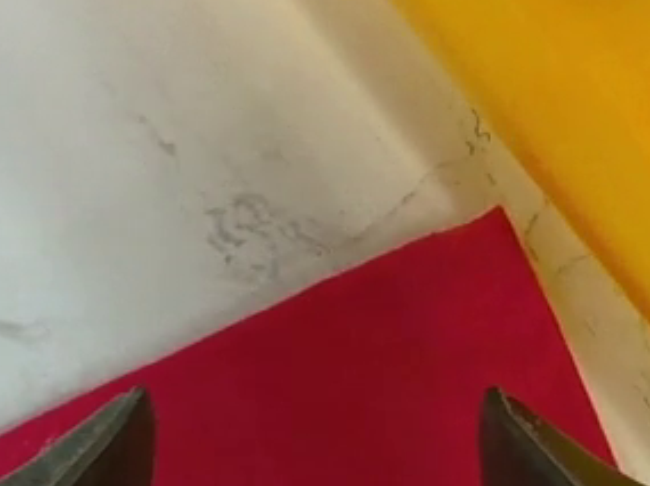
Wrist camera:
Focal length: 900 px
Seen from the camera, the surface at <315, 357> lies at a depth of 182 millimetres.
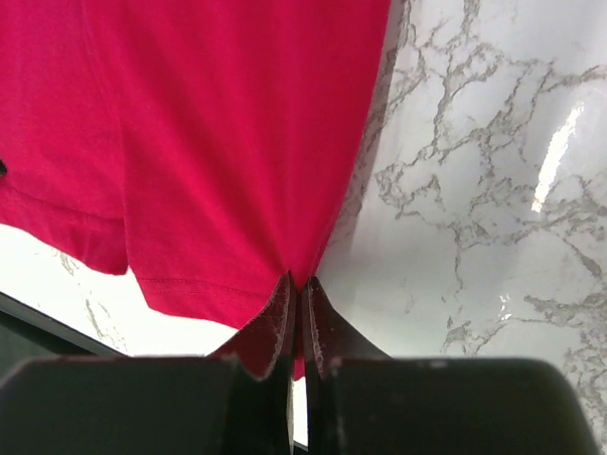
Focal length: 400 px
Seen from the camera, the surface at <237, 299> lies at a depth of 167 millimetres.
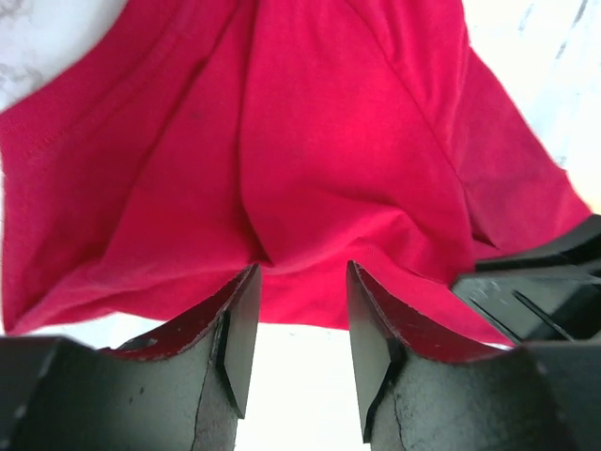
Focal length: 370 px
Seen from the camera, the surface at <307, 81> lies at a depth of 186 millimetres.
